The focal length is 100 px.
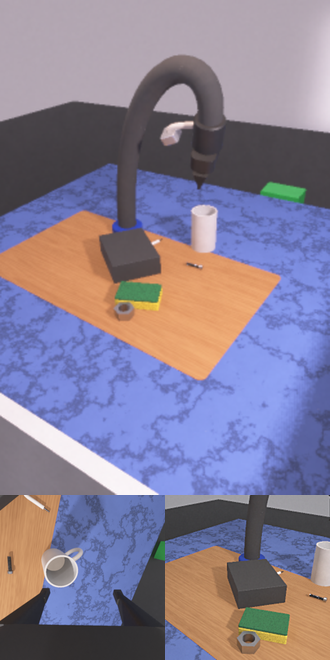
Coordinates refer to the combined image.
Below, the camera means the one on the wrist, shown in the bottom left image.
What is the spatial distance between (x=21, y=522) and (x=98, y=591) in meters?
0.323

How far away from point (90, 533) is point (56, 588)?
0.202 meters

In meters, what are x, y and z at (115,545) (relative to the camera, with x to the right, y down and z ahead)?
(0.114, -0.111, 0.362)

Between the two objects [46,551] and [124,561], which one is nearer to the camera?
[46,551]

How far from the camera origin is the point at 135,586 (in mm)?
486

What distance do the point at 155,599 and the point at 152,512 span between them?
7.995ft

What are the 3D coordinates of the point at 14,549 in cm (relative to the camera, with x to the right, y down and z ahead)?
(-16.5, -6.7, 25.2)

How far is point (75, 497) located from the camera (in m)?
0.263

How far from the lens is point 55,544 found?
0.285 metres

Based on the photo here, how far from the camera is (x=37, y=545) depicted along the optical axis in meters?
0.267

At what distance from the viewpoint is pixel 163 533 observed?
1.618 m

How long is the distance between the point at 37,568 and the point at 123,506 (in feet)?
1.058

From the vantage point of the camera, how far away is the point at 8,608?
0.973ft

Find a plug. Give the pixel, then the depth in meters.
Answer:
[36,502], 0.229 meters

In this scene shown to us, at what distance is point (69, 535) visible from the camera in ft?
0.953

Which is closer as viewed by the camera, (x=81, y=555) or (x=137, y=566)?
(x=81, y=555)

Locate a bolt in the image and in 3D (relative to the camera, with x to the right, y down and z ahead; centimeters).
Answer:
(9, 565), at (-17.7, -2.9, 25.1)

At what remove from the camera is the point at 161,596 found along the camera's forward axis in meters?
2.320

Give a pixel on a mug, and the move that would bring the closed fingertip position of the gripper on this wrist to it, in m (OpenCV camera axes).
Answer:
(60,566), offset (-0.064, -0.048, 0.184)

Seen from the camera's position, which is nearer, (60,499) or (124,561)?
(60,499)
